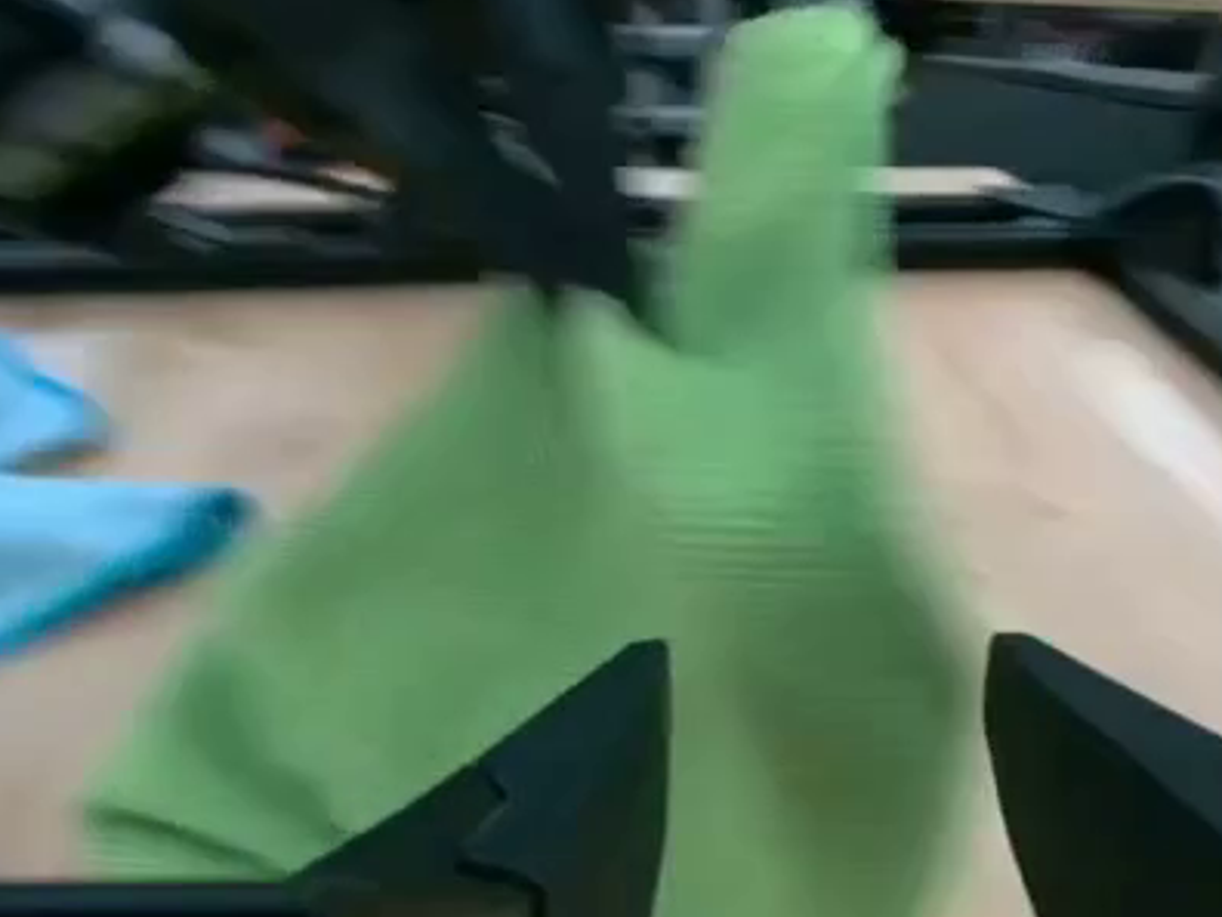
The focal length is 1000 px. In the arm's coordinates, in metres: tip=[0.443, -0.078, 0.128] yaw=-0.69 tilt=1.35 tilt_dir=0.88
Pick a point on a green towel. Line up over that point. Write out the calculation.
Green towel: pixel (729, 412)
Where the gripper would land: below the picture
Gap right in the picture ≈ -0.011 m
Gap up in the picture ≈ 0.042 m
Picture right, in the arm's axes = (cos(yaw), sin(yaw)) = (cos(-0.69), sin(-0.69)) = (0.771, -0.637)
Picture up, in the arm's axes = (-sin(yaw), cos(yaw)) = (0.637, 0.771)
Move = gap right · picture right + gap up · picture up = -0.011 · (0.771, -0.637) + 0.042 · (0.637, 0.771) = (0.018, 0.039) m
New position = tip + move = (0.443, -0.078) + (0.018, 0.039) = (0.461, -0.039) m
Distance to move = √(0.018² + 0.039²) = 0.043 m
Lined up before moving (within 0.02 m)? 0.043 ≥ 0.02, so no
